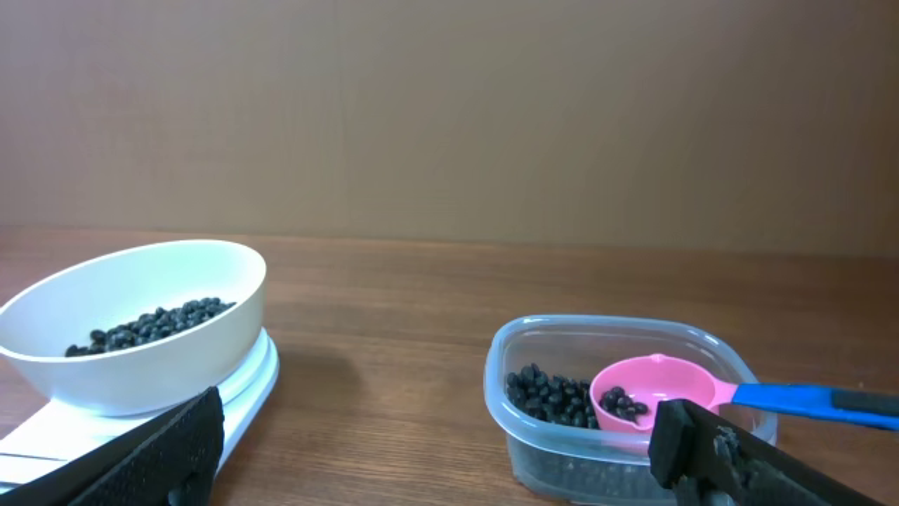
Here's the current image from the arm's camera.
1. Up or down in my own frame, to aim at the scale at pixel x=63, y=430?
down
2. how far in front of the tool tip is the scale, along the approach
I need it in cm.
15.3 centimeters
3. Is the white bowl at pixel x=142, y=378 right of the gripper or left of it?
left
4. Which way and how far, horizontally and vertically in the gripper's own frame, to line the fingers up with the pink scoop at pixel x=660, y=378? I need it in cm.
right by 14.6 centimeters / down by 13.5 centimeters
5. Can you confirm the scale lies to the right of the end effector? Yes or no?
no
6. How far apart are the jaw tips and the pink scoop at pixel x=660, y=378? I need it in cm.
26.5 centimeters
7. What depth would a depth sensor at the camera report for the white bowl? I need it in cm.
26.6 centimeters
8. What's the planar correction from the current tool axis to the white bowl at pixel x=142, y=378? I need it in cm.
left by 17.9 centimeters / down by 10.7 centimeters
